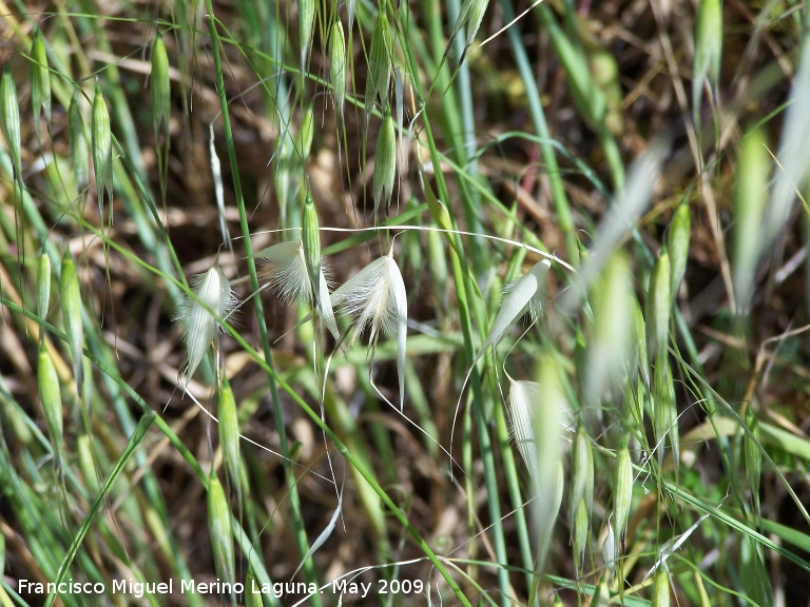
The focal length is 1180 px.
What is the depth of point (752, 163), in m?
0.191
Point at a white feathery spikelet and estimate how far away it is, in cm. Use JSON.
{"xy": [379, 307], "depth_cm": 21.3}
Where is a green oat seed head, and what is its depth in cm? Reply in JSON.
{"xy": [72, 314], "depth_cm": 21.0}
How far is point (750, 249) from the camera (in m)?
0.178
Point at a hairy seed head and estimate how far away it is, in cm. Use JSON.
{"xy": [205, 315], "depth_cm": 20.9}
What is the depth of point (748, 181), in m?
0.190
